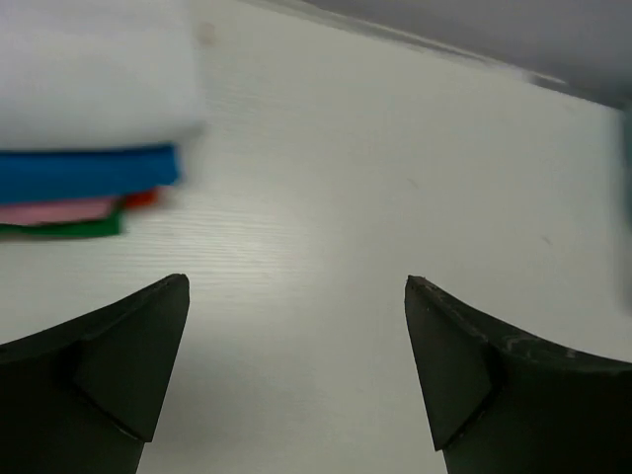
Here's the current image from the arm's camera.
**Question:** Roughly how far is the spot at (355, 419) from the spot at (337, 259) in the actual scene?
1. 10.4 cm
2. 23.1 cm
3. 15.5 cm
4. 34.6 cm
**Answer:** 3.

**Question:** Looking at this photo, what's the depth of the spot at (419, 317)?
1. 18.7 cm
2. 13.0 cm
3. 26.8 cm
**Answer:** 2.

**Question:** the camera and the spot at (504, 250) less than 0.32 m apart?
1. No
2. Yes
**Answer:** 1.

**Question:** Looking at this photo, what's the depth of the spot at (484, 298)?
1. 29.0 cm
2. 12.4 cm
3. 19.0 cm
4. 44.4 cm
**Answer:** 4.

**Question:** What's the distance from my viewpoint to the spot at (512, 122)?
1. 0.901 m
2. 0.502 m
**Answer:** 2.

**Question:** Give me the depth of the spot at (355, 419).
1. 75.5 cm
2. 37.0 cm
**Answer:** 2.

